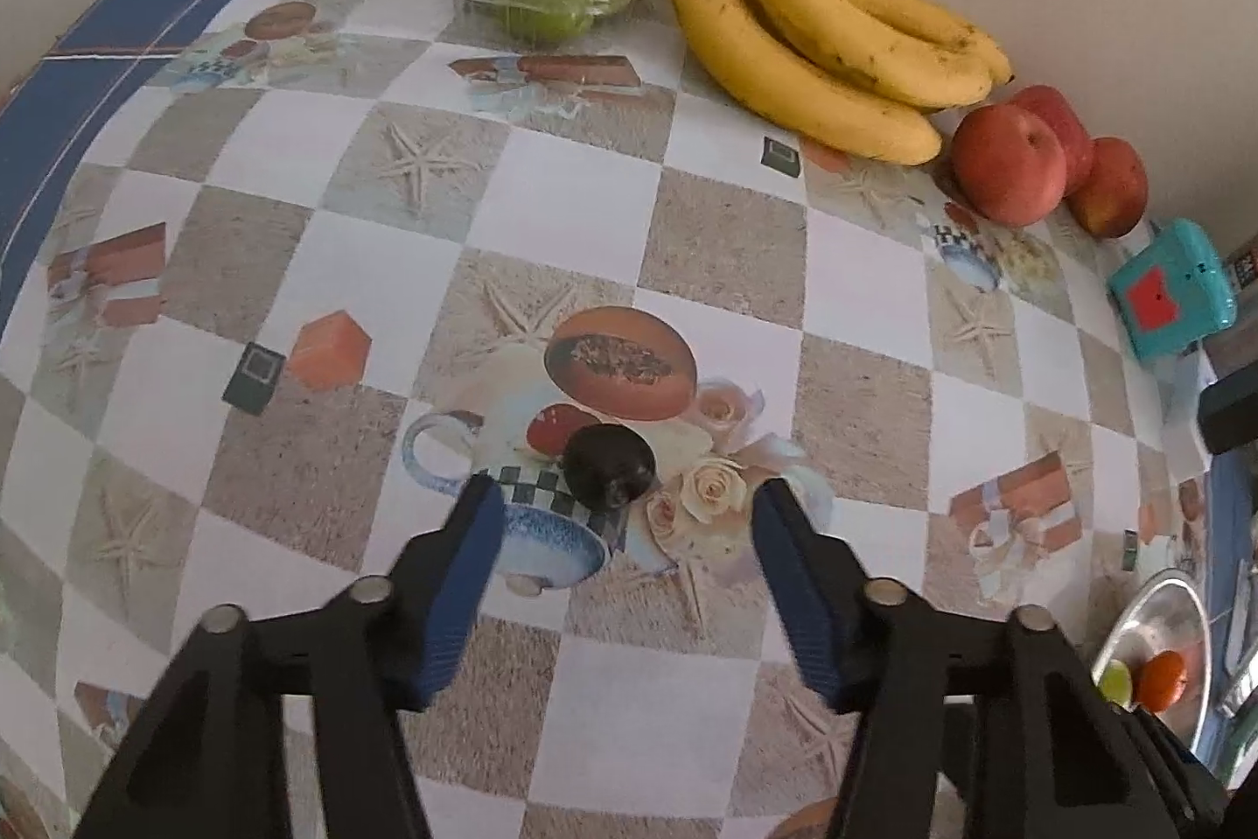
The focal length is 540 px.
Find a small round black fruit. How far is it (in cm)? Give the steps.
Pixel: (611, 468)
Endpoints: (564, 476), (652, 454)
Apparent span = √((652 − 564)² + (476 − 454)²) = 91 px
True span ≈ 2.7 cm
Distance = focal length × true span / apparent span = 540 × 2.7 / 91 = 16.0 cm
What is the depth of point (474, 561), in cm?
8.8
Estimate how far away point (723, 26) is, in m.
0.224
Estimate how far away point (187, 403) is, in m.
0.152
